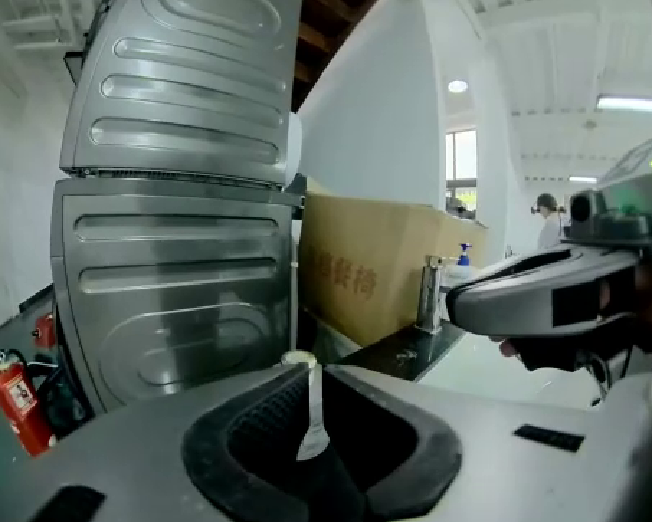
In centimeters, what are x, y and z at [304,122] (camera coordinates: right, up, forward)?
(-16.9, 114.5, 161.3)

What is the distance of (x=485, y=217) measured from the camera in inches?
56.76

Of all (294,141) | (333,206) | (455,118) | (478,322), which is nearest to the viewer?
(478,322)

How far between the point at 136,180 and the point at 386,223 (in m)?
0.559

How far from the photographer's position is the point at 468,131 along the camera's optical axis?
16.627ft

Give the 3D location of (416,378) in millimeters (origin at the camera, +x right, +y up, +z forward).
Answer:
(139, -178, 294)

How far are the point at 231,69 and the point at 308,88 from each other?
139.3 cm

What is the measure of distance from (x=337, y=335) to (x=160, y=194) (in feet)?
2.194

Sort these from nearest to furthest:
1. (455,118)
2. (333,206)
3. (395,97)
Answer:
(333,206) → (395,97) → (455,118)

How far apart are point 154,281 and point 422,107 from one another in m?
1.330

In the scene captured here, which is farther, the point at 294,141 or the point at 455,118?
the point at 455,118

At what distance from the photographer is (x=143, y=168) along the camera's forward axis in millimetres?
299

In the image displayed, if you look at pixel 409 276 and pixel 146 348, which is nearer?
pixel 146 348

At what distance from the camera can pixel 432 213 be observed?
483 millimetres

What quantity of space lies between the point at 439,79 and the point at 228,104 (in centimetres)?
116.7

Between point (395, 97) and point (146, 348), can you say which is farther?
point (395, 97)

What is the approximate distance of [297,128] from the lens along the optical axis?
536 mm

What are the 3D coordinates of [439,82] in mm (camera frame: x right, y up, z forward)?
(618, 952, 899)

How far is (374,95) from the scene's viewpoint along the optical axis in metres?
1.136

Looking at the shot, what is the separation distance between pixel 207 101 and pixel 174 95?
0.221 feet

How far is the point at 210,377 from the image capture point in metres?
0.433

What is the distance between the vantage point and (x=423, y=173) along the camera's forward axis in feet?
3.290

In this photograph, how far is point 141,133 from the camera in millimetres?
280
